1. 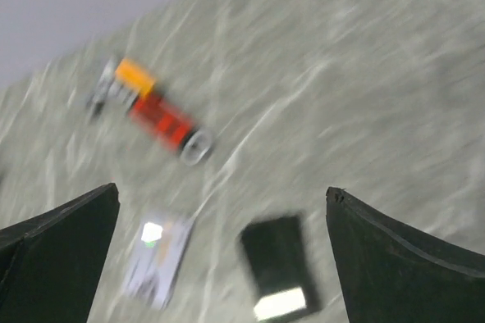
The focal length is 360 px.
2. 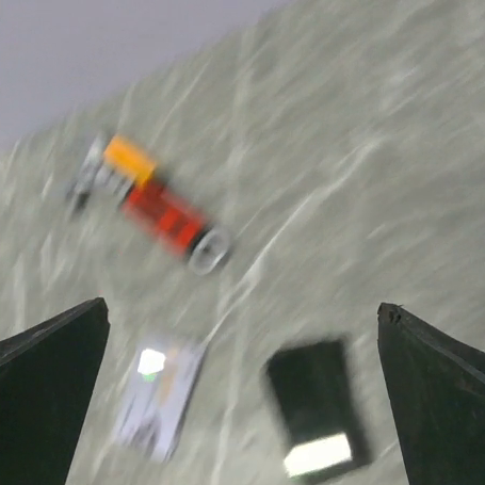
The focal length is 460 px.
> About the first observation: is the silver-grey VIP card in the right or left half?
Left.
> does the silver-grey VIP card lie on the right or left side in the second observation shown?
Left.
